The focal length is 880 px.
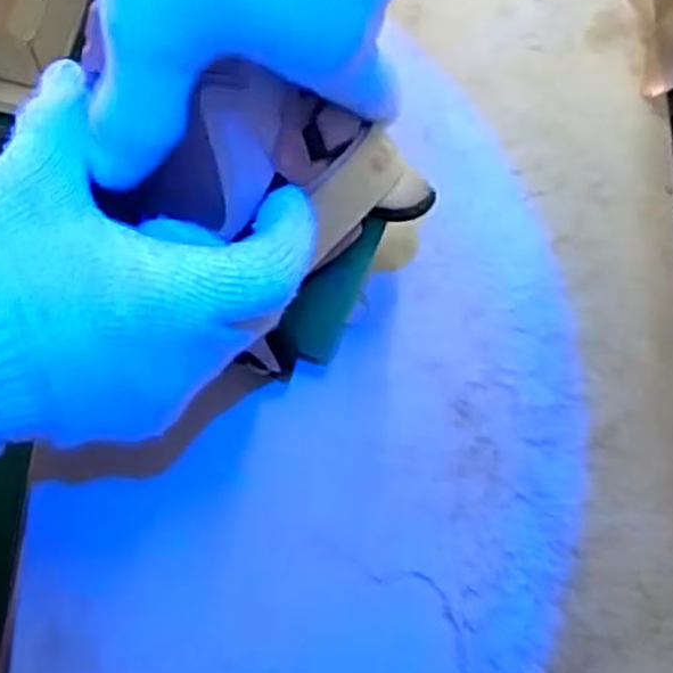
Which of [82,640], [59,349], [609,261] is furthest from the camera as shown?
[609,261]

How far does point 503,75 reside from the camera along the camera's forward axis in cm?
47.4

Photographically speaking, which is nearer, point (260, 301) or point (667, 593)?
point (260, 301)

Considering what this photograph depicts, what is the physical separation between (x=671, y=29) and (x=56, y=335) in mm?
380

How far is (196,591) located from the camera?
361 mm

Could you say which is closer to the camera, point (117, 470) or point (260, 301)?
point (260, 301)

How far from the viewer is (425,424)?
40.1cm

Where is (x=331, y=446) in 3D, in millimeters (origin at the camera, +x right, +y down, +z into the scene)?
(-2, 49, 392)

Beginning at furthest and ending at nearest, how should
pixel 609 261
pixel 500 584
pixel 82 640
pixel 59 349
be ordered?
pixel 609 261 > pixel 500 584 > pixel 82 640 > pixel 59 349

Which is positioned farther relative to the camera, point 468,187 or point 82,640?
point 468,187

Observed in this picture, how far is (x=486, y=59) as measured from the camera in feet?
1.56

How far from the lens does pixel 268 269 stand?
0.971 feet

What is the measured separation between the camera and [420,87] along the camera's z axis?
46.3 centimetres

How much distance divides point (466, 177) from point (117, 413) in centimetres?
23.0

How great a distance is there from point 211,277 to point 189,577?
0.470 ft

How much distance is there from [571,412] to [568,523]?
5.0cm

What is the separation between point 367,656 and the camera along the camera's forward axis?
363 mm

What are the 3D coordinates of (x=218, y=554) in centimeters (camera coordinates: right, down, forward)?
(-5.0, 9.2, 36.8)

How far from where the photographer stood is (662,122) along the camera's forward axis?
0.47 m

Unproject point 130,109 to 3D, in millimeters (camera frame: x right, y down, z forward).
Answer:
(-68, -74, 285)

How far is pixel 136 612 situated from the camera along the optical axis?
354mm

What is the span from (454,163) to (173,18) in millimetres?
214

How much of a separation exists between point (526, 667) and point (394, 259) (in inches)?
7.42
